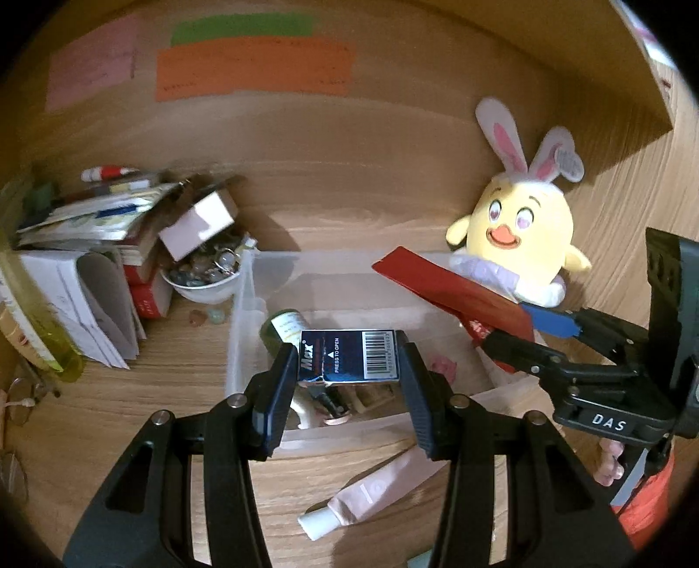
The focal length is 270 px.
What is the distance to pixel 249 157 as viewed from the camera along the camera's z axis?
0.255 meters

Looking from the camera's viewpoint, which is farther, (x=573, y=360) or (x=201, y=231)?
(x=573, y=360)

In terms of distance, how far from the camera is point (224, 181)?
0.262 m

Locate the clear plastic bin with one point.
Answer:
(245, 315)

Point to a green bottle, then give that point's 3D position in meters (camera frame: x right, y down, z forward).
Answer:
(282, 329), at (-0.052, 0.036, 0.200)

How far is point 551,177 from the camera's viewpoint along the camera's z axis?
26.1 cm

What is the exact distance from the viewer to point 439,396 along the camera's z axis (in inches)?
3.18

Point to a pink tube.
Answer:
(371, 493)

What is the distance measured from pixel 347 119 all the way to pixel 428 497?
14.50 inches

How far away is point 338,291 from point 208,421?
8.50 inches

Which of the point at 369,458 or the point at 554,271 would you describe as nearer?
the point at 369,458

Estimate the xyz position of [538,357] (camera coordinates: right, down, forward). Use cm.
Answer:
(10.6, 4.2, 11.9)

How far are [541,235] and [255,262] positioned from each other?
31.1cm

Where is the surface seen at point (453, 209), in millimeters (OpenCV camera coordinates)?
(157, -110, 374)

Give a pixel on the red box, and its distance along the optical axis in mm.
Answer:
[445, 292], 172 mm

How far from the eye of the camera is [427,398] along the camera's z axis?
8.0cm

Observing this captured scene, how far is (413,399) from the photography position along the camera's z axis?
9.1 cm

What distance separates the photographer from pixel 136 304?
0.206 metres

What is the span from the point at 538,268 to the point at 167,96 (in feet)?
1.485

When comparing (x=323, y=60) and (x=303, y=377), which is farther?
(x=323, y=60)

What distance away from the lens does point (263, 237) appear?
323mm

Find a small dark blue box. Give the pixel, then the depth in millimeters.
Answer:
(349, 356), 121 millimeters

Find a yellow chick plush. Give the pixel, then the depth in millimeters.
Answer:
(519, 227), 265 millimeters
